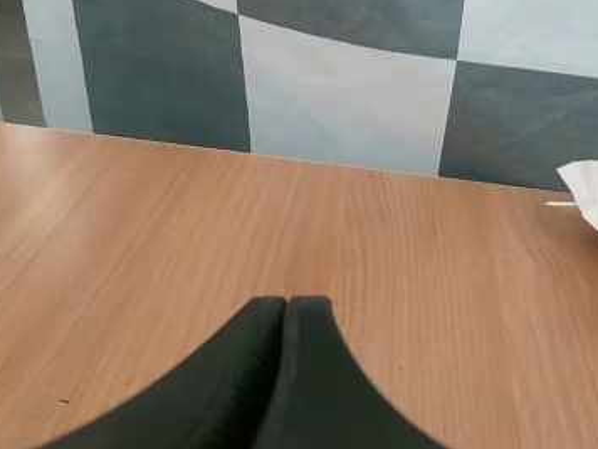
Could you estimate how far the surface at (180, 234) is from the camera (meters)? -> About 0.390 m
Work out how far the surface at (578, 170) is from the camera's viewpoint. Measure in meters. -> About 0.374 m
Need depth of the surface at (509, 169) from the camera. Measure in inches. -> About 17.5 in
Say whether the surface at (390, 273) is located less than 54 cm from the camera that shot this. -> Yes
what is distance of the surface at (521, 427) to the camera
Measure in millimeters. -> About 276 mm
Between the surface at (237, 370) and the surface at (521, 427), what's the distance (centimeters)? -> About 21.7 cm
